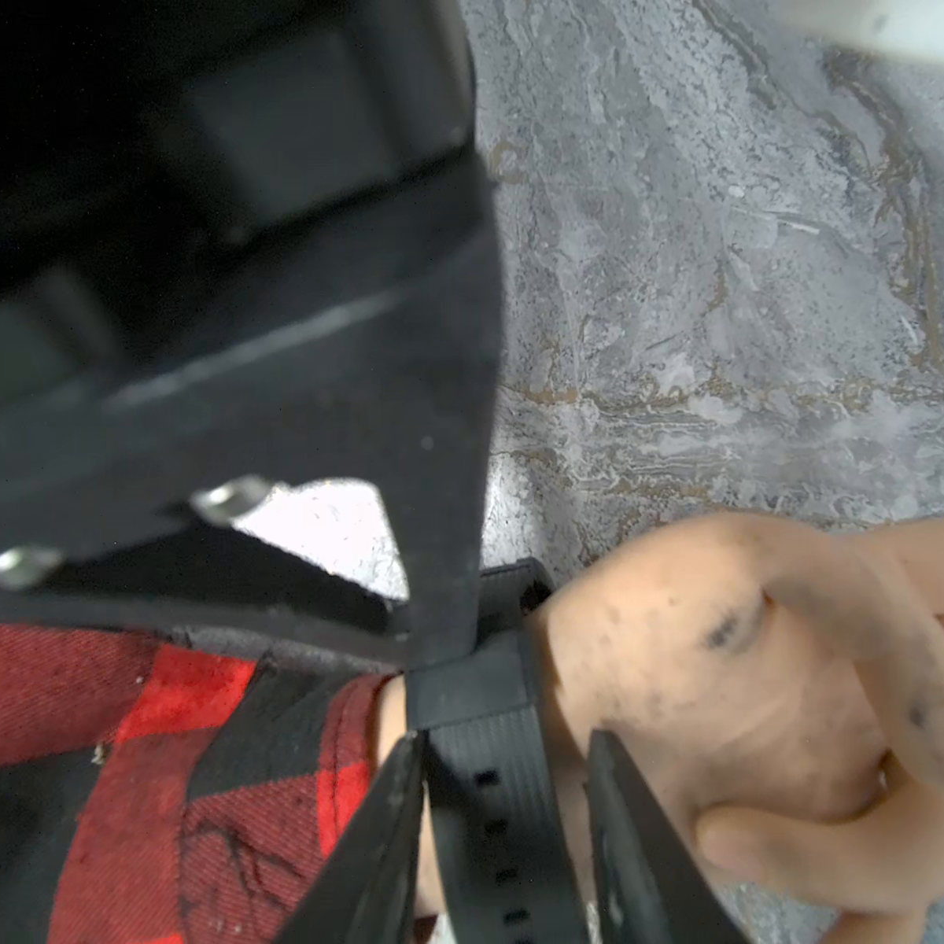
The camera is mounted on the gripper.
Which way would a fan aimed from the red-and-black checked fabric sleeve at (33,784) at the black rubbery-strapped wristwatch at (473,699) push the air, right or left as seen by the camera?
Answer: right
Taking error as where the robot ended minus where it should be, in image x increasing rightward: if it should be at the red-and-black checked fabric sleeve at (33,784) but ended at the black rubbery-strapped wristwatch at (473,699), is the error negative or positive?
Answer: positive
